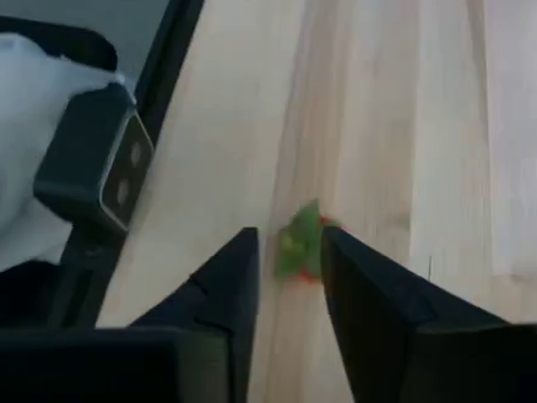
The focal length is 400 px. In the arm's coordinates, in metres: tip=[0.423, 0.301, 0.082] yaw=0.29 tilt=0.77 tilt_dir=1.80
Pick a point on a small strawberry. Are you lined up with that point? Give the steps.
Small strawberry: pixel (302, 246)
Where the gripper would land if lowered straight down: (271, 292)
Offset right in the image ≈ 0.015 m
Offset up in the image ≈ 0.022 m
Image right, in the arm's axes = (cos(yaw), sin(yaw)) = (cos(0.29), sin(0.29)) = (0.958, 0.286)
Image up, in the arm's axes = (-sin(yaw), cos(yaw)) = (-0.286, 0.958)
Move = offset right × image right + offset up × image up = 0.015 × (0.958, 0.286) + 0.022 × (-0.286, 0.958) = (0.008, 0.025) m
Target = tip + move = (0.423, 0.301) + (0.008, 0.025) = (0.431, 0.326) m
Length of the move = √(0.008² + 0.025²) = 0.026 m
Lined up (within 0.02 m)? 0.026 ≥ 0.02, so no
